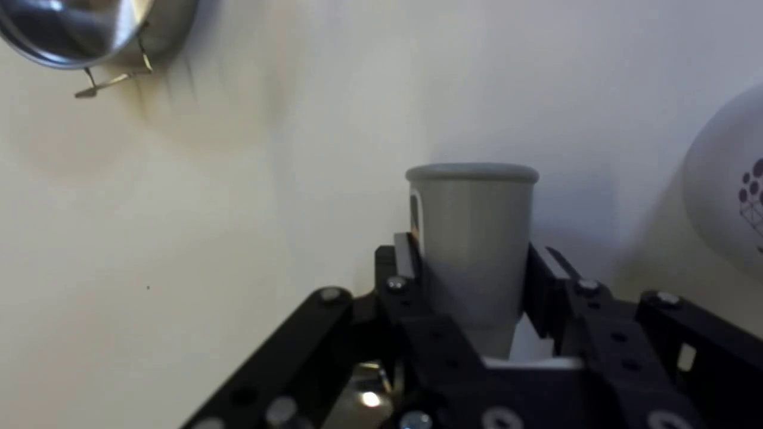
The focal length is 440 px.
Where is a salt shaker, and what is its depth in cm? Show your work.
Position in the image: (474, 238)
Opposite edges: (419, 250), (525, 263)
Size in pixels = √((525 - 419)² + (263 - 250)²) = 107 px
Physical size ≈ 3.8 cm
Depth = focal length · physical size / size in pixels = 440 · 3.8 / 107 = 15.6 cm
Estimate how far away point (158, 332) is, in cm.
25.5
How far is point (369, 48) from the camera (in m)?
0.197
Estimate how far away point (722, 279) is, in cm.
18.4
